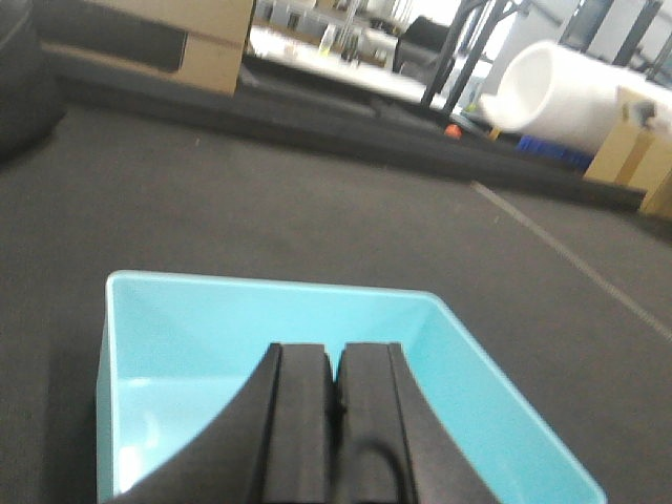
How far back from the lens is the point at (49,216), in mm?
604 mm
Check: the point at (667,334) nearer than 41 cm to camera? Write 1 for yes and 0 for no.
0
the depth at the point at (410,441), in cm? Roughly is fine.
8 cm
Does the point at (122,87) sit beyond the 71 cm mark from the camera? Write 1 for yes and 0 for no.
1
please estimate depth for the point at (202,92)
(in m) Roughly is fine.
1.01 m
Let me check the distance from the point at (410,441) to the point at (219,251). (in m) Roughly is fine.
0.59 m
